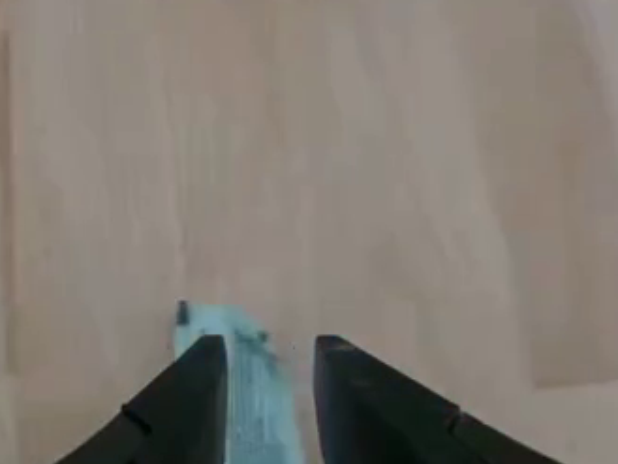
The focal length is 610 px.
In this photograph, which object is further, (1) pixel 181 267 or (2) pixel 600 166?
(2) pixel 600 166

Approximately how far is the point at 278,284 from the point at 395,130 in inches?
2.32

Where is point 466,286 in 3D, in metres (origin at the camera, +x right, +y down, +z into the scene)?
(0.042, 0.015, 0.177)

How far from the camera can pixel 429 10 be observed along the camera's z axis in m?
0.202

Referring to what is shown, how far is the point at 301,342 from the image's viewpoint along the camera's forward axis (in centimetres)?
16.2

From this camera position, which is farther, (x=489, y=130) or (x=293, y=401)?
(x=489, y=130)

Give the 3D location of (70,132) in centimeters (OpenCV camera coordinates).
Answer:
(-6.7, -2.8, 16.4)

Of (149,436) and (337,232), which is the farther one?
(337,232)

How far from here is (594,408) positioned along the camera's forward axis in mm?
176

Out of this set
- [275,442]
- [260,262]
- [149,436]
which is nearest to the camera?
[149,436]

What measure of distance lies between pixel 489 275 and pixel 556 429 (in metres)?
0.044

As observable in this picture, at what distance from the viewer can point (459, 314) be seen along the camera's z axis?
175 mm

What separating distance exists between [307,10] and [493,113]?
6.4 centimetres

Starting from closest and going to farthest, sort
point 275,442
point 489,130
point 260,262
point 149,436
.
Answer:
1. point 149,436
2. point 275,442
3. point 260,262
4. point 489,130

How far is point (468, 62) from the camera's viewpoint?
0.199 meters

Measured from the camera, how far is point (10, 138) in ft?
0.524

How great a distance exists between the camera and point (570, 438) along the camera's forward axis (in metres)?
0.172

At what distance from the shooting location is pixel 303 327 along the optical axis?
0.536 ft

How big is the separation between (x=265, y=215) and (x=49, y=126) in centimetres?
6.6

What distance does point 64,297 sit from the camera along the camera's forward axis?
0.496 feet

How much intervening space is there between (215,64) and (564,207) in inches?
4.34

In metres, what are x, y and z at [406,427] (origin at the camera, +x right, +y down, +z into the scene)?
(0.011, 0.023, 0.073)

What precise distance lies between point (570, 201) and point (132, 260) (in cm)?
12.8
